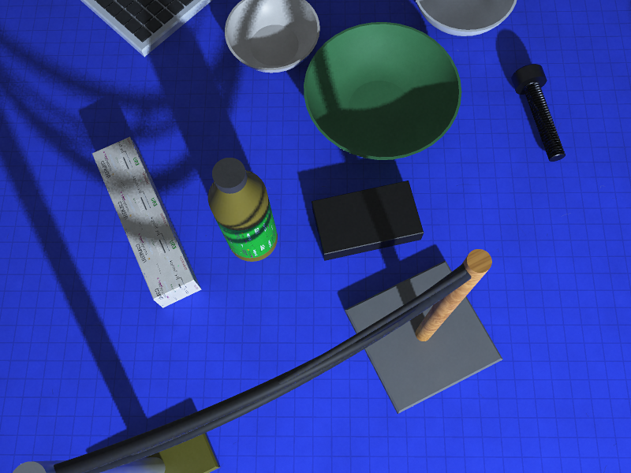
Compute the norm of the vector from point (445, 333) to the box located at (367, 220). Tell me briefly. The distance from point (445, 333) to the box located at (367, 220) is 15.1 centimetres.
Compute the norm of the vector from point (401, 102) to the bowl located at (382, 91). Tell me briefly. The distance from point (401, 102) to the bowl located at (382, 91) is 2.8 centimetres.
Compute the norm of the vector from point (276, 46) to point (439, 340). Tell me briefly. The distance from point (276, 46) to point (439, 340) is 42.4 centimetres.
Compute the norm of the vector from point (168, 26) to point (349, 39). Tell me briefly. The distance from point (168, 26) to point (349, 39) is 23.8 centimetres.
